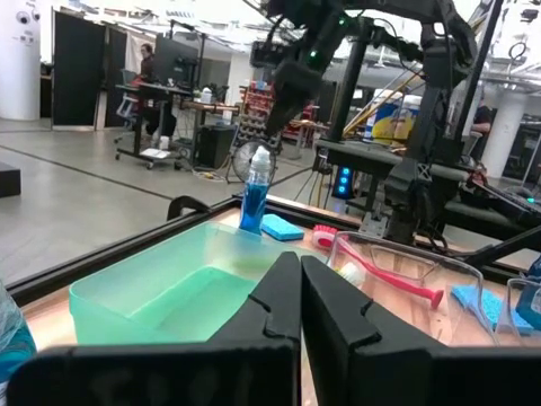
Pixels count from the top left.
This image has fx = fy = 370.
distance camera to the point at (202, 159) ... 4.03m.
the point at (214, 68) depth ... 4.37m.
the point at (141, 194) camera depth ... 2.85m.
